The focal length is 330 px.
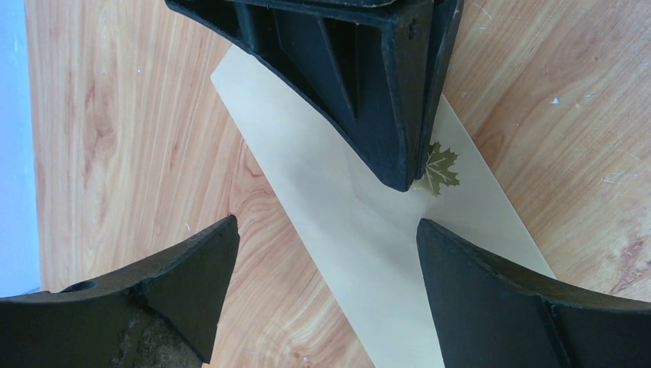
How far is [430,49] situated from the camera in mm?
106

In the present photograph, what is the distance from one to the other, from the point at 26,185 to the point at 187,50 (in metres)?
0.414

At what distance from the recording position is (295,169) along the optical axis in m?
0.188

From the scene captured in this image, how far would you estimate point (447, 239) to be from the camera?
115mm

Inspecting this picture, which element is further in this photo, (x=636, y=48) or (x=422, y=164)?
(x=422, y=164)

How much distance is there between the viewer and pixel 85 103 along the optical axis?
0.310m

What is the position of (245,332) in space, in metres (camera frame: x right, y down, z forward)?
(-0.067, 0.113, 0.258)

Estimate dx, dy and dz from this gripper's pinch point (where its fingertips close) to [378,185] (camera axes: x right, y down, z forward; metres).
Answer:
(0.024, -0.018, 0.011)

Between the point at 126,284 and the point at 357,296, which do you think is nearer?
the point at 126,284

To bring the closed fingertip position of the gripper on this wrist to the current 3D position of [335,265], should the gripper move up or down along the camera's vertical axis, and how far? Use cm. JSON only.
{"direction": "down", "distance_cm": 2.7}

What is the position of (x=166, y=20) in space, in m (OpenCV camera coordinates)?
(-0.109, -0.111, 0.218)

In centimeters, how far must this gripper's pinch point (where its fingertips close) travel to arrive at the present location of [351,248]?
3.6

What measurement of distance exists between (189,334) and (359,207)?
9.8cm

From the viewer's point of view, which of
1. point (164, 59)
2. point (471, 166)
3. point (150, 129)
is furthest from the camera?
point (150, 129)

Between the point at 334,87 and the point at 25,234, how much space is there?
1.974ft

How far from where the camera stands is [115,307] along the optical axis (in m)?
0.062

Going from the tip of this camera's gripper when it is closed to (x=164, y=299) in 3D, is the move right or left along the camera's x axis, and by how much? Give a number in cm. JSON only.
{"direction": "left", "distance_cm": 4.0}

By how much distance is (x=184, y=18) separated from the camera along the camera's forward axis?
20.8cm

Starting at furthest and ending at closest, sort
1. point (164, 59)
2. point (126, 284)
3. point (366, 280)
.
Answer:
1. point (164, 59)
2. point (366, 280)
3. point (126, 284)

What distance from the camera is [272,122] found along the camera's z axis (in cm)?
18.8

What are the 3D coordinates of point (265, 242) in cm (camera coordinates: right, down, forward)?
(-4.4, 3.6, 21.9)

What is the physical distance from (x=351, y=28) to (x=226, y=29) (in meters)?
0.049

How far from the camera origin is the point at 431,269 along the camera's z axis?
130mm

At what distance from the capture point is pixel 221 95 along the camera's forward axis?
20.7 cm

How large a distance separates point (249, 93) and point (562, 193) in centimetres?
16.2

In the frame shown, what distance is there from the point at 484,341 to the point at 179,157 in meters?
0.232

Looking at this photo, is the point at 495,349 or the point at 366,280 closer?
the point at 495,349
